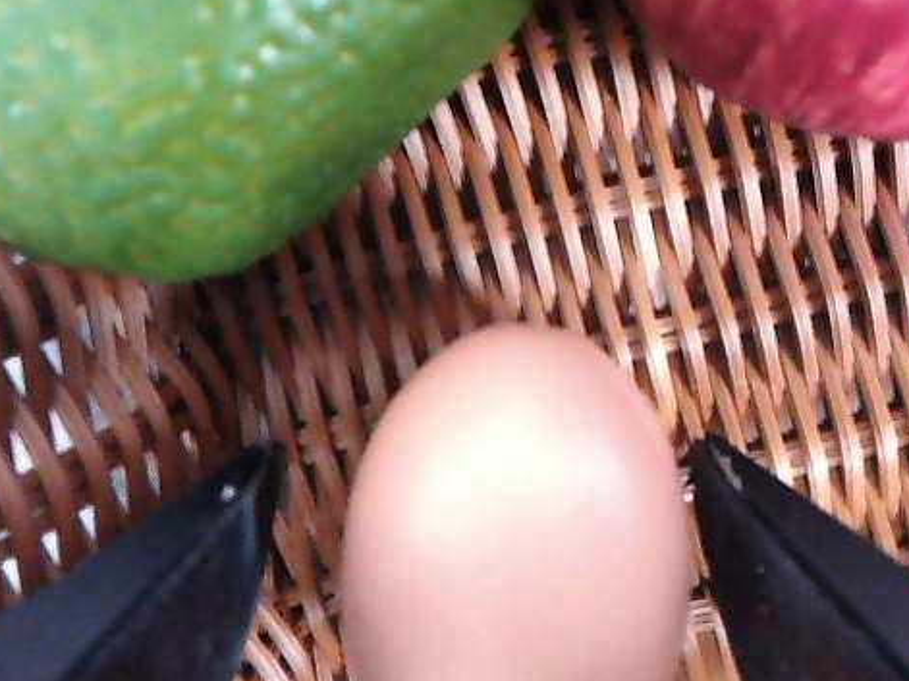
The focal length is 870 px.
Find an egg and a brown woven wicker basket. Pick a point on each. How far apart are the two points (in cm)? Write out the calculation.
Egg: at (516, 587), depth ≈ 9.5 cm
Brown woven wicker basket: at (863, 311), depth ≈ 12.8 cm
Difference in the image plane ≈ 5.8 cm
Depth difference = 12.8 − 9.5 = 3.3 cm
Distance = √(difference in the image plane² + depth difference²) = √(5.8² + 3.3²) = 6.7 cm
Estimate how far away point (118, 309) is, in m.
0.122
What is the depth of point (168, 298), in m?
0.127
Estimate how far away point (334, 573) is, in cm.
13.5
